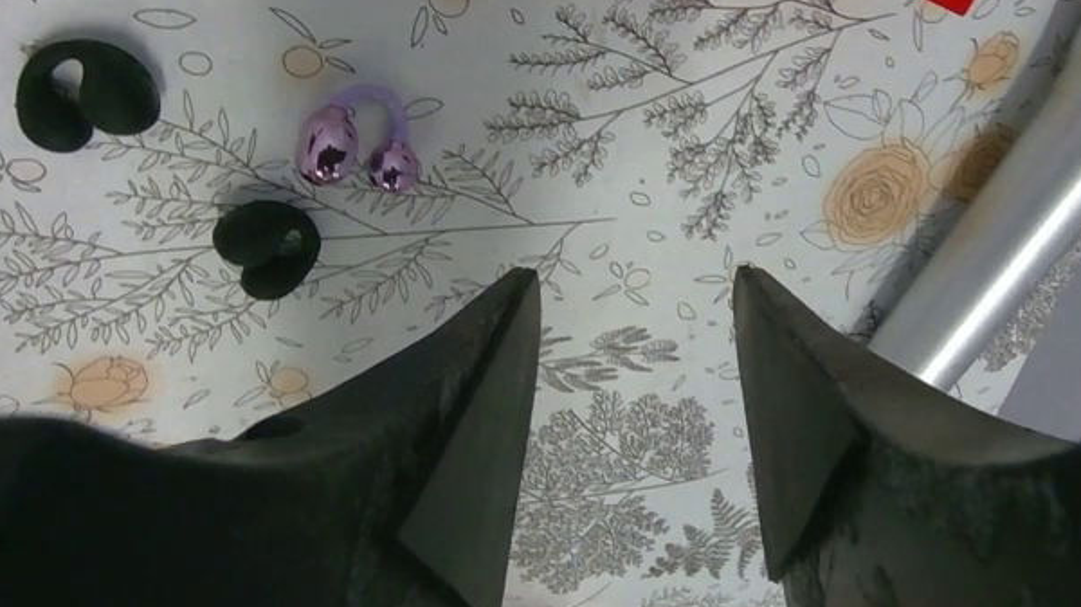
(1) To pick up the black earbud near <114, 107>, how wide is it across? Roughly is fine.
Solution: 2 cm.
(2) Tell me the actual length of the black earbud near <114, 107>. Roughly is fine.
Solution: 3 cm.
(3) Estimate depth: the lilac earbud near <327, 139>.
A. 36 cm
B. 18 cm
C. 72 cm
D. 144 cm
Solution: B
